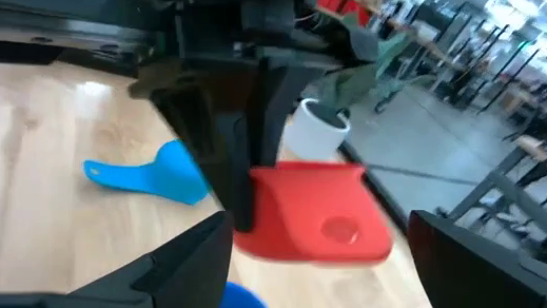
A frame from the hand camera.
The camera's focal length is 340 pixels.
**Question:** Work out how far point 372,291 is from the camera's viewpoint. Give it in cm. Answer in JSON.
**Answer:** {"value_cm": 39.2}

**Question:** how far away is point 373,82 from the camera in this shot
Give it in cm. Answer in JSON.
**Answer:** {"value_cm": 49.1}

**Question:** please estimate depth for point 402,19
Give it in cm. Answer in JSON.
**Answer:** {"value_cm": 318.6}

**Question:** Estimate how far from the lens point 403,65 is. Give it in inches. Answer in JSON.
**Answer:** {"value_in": 146.9}

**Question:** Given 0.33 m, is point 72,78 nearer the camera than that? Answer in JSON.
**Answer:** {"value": false}

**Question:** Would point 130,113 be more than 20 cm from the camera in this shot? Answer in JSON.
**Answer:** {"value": true}

